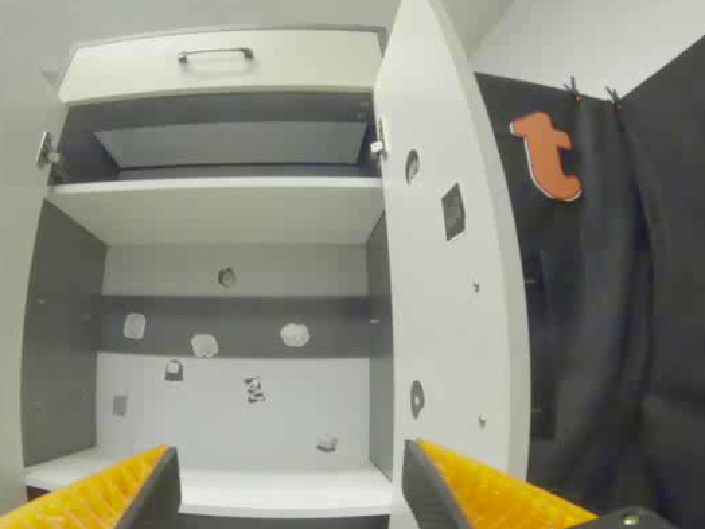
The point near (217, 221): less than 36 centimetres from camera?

no

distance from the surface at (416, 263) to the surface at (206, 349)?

~45.5 centimetres

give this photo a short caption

open cabinet seen from a gripper camera

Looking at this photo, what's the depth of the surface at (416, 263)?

~41.8 centimetres

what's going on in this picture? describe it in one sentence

a gripper with orange fingers is in front of an open, mostly empty white and grey cabinet with stickers or patches inside, and an orange letter t hangs on dark fabric to the right.

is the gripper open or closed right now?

it's open, with its two orange fingers wide apart.

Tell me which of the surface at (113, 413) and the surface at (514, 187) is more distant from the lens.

the surface at (514, 187)

